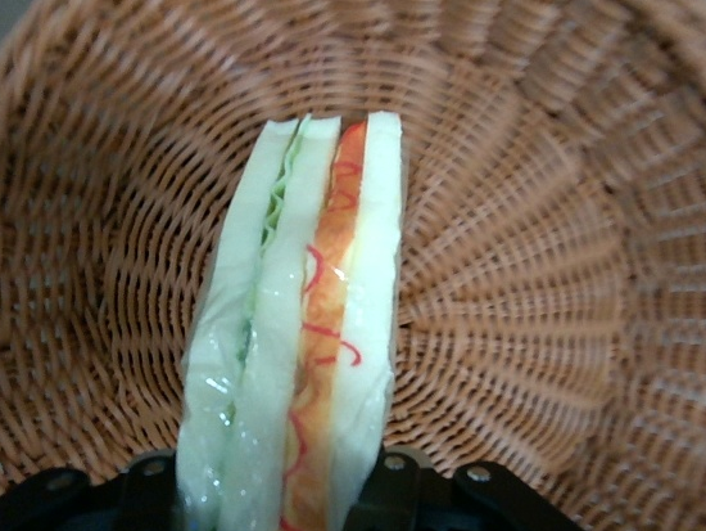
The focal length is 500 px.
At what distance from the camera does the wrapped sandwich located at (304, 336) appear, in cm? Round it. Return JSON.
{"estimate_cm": 13}
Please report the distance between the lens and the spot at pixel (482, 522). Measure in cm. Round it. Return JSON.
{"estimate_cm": 10}
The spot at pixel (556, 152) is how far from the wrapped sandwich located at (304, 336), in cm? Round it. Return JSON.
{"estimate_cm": 12}
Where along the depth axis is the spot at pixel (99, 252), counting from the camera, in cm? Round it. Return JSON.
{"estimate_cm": 21}
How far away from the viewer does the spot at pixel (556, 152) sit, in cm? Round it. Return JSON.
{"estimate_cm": 19}
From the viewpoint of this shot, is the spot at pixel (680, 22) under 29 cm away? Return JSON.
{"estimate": true}
